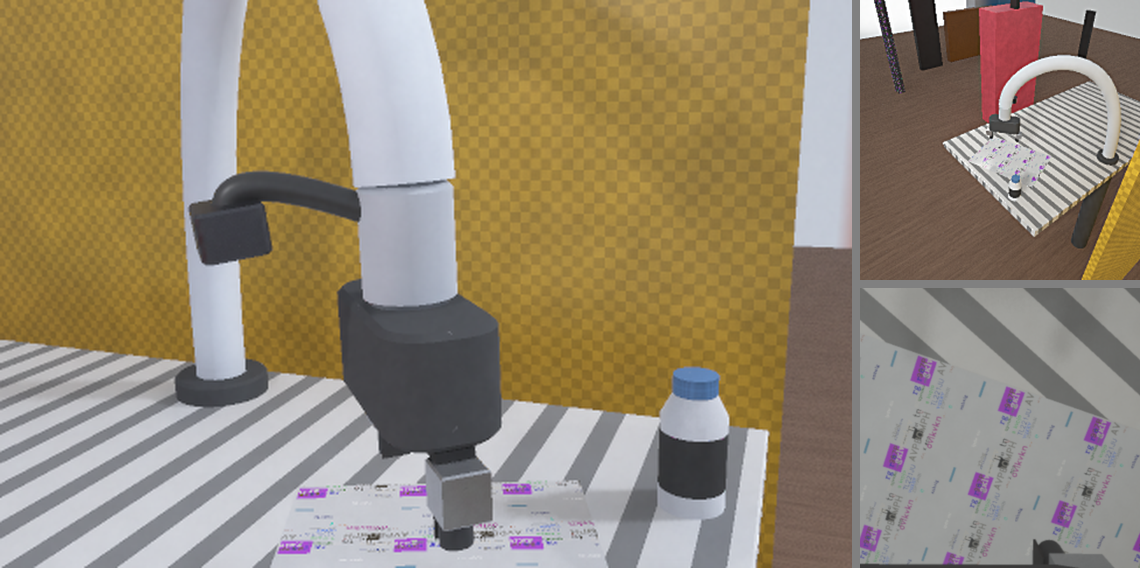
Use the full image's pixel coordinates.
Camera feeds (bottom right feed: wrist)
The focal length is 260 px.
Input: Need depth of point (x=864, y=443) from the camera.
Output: 20.7 centimeters
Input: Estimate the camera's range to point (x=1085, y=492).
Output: 23.8 centimeters
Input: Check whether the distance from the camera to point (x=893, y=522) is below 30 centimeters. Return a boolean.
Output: true
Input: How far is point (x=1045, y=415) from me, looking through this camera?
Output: 22.5 centimeters
